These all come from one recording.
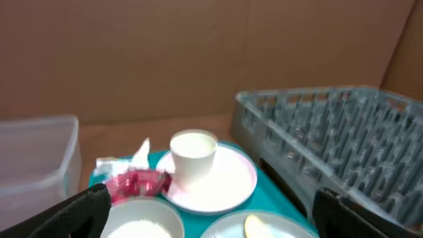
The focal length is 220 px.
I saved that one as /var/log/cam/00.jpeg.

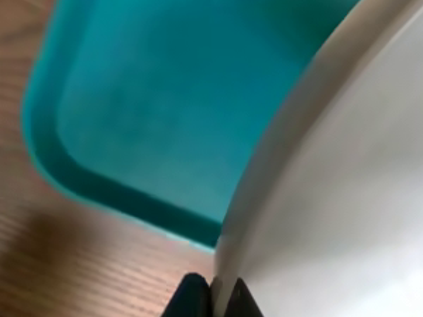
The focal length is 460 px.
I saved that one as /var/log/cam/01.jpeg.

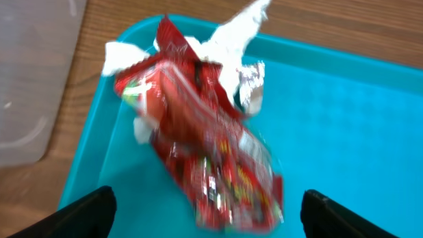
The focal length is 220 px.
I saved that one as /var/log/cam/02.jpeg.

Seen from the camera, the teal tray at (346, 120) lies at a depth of 184 mm.
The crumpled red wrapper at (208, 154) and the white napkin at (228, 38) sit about 88 mm from each other.
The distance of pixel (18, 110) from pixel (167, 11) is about 150 mm.
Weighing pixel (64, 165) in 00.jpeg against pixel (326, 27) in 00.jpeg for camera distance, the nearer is pixel (64, 165) in 00.jpeg.
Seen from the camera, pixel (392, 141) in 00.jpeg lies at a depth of 537 mm.
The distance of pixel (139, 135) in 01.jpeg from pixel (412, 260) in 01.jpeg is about 181 mm.
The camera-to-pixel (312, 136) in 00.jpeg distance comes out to 559 mm.
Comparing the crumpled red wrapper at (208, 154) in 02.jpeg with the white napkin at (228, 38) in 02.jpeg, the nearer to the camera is the crumpled red wrapper.
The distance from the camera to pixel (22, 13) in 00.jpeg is 461 mm.
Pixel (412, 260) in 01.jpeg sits 119 mm from the camera.
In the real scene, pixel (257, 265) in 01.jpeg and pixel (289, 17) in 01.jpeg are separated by 187 mm, point to point.
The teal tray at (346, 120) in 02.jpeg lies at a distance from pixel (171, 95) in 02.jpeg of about 152 mm.
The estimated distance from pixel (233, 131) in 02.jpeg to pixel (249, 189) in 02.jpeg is 36 mm.
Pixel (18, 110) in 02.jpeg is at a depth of 176 mm.
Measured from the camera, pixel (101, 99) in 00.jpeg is 579 mm away.
